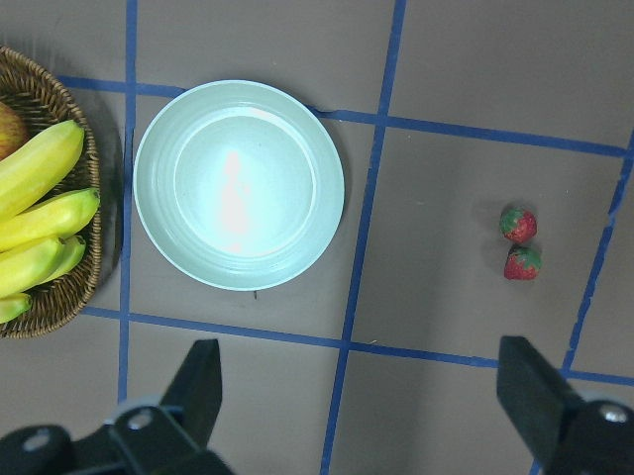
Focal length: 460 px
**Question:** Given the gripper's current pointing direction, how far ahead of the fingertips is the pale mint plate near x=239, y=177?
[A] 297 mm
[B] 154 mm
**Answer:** [A] 297 mm

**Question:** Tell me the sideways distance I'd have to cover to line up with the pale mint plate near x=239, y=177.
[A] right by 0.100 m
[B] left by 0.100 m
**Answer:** [B] left by 0.100 m

